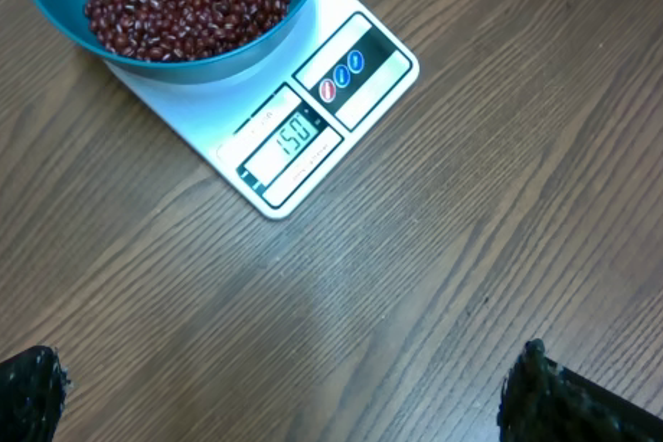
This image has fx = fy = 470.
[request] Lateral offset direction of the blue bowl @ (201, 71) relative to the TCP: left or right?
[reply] Relative to my fingers, the blue bowl @ (201, 71) is on my left.
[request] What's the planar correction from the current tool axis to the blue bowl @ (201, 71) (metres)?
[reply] The in-plane displacement from the gripper axis to the blue bowl @ (201, 71) amounts to 0.048 m to the left and 0.028 m up.
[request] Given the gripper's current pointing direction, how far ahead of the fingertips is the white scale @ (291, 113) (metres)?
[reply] The axial distance from the jaws to the white scale @ (291, 113) is 0.239 m.
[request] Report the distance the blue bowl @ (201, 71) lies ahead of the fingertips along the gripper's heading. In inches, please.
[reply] Projected onto the approach axis, the distance from the fingertips to the blue bowl @ (201, 71) comes to 7.3 in.
